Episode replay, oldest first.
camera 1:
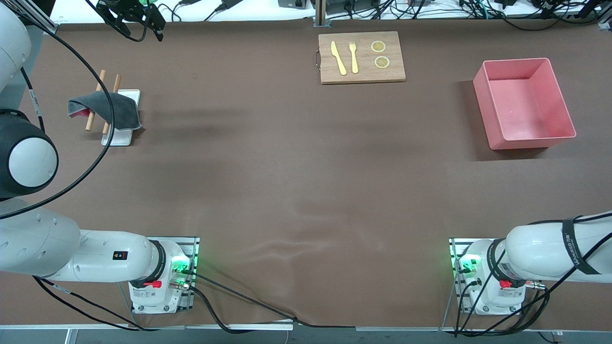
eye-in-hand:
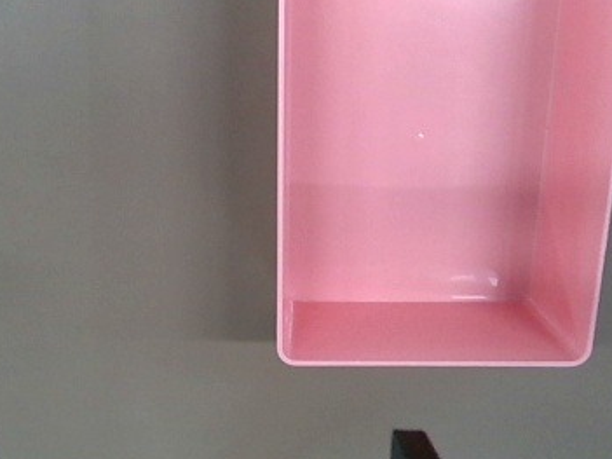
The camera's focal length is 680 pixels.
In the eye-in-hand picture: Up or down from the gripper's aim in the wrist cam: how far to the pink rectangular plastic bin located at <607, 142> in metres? Up: 0.061 m.
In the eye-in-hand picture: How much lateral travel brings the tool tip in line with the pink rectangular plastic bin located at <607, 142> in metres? Right: 0.276 m.
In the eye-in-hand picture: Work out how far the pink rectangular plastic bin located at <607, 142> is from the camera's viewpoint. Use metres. 0.482 m.
